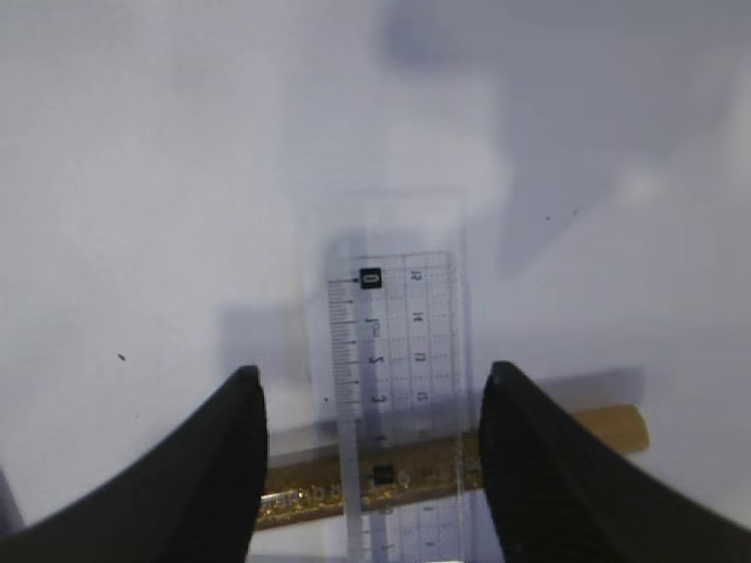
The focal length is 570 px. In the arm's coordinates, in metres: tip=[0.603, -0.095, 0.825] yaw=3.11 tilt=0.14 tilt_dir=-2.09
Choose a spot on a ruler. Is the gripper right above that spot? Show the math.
Ruler: pixel (400, 392)
Where the gripper would land: (362, 318)
Error right in the image ≈ 0.011 m
Error up in the image ≈ -0.021 m
Image right, in the arm's axes = (cos(yaw), sin(yaw)) = (cos(3.11), sin(3.11)) = (-1.000, 0.032)
Image up, in the arm's axes = (-sin(yaw), cos(yaw)) = (-0.032, -1.000)
Move = error right × image right + error up × image up = 0.011 × (-1.000, 0.032) + (-0.021) × (-0.032, -1.000) = (-0.010, 0.021) m
New position = tip + move = (0.603, -0.095) + (-0.010, 0.021) = (0.593, -0.074) m
Distance to move = √((-0.010)² + 0.021²) = 0.023 m
Lined up (within 0.02 m)? 0.023 ≥ 0.02, so no
